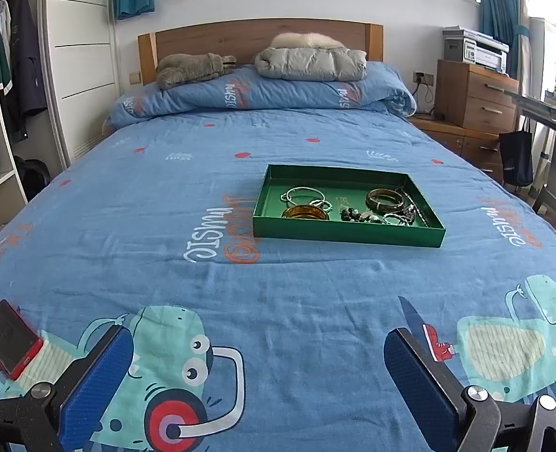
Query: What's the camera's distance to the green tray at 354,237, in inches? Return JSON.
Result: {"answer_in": 16.9}
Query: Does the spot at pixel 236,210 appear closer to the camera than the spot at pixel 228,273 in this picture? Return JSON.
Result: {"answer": false}
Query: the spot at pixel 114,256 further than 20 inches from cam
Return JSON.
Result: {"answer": false}
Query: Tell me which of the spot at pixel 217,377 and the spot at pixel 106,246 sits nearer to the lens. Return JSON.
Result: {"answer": "spot at pixel 217,377"}
